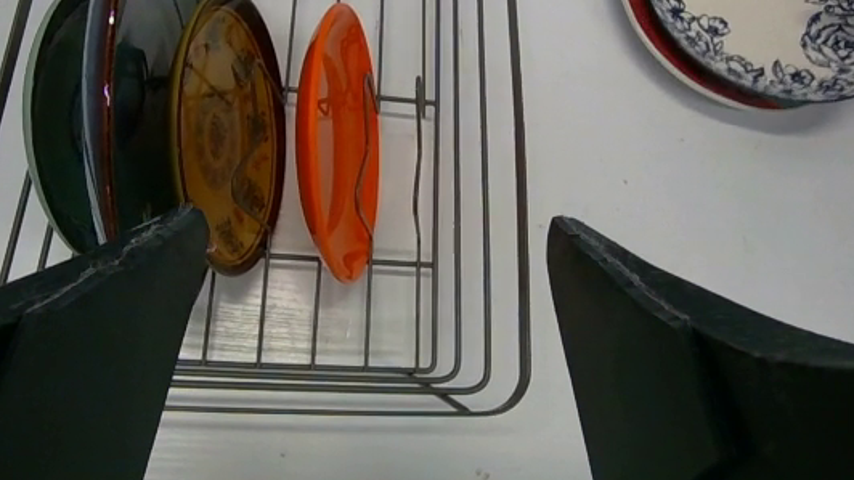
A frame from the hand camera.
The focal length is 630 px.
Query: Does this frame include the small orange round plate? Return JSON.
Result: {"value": true}
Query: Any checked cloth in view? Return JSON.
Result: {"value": false}
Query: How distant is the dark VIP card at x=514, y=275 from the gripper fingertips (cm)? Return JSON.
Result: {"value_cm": null}
